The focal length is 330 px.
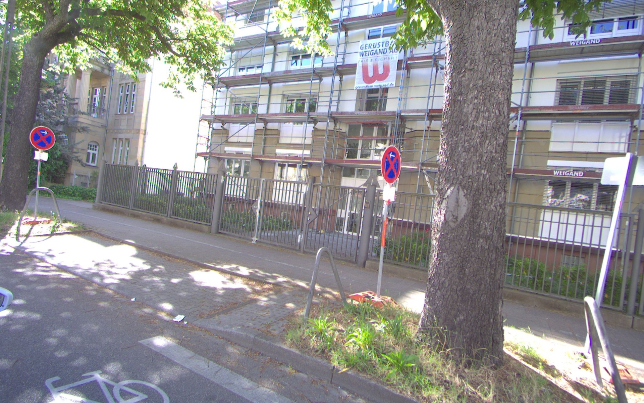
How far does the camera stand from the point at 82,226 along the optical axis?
961 cm

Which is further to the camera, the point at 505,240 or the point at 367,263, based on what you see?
the point at 367,263

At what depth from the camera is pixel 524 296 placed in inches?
259

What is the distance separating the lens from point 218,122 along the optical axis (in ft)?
62.6

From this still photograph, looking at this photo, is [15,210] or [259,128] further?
[259,128]

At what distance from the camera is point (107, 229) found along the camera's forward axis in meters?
9.58

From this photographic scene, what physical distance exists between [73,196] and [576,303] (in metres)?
23.6

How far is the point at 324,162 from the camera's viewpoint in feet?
48.2

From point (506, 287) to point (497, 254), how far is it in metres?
0.41

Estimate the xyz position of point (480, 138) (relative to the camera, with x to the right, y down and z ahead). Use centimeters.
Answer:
(151, -67, 318)

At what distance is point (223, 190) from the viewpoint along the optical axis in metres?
11.1

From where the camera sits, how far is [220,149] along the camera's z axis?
19354mm

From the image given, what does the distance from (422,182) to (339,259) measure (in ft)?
20.4

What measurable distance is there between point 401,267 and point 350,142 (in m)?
10.6

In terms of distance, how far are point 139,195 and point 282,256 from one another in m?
8.09

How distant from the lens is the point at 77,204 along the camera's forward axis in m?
16.8

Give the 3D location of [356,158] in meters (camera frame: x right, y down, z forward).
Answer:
(1.64, -2.48, 16.36)

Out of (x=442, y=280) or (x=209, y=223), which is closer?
(x=442, y=280)

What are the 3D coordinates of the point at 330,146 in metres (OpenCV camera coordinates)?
(0.37, -2.96, 15.94)

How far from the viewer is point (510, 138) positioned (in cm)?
326

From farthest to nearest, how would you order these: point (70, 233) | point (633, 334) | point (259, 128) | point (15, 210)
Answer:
point (259, 128) → point (15, 210) → point (70, 233) → point (633, 334)

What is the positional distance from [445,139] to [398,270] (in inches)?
196

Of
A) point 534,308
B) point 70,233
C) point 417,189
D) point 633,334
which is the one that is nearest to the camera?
point 633,334
